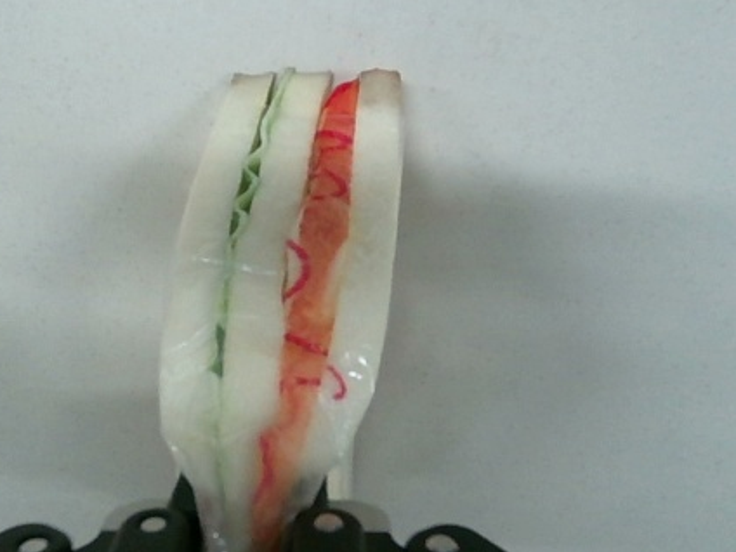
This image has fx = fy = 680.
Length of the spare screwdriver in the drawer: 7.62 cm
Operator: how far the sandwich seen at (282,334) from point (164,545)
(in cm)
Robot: approximately 4.2 cm
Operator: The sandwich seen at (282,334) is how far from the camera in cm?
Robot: approximately 12.7 cm
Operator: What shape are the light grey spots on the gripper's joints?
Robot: Round, roughly oval.
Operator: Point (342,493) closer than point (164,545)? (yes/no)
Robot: no
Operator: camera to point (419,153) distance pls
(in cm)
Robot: approximately 19.2 cm
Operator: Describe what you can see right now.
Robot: A wrapped white-bread sandwich with green and orange-red fillings is at the black gripper's fingers, against a plain pale grey surface.
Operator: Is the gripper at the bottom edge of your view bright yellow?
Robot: No, it's black.
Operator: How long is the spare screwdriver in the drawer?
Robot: 7.62 cm
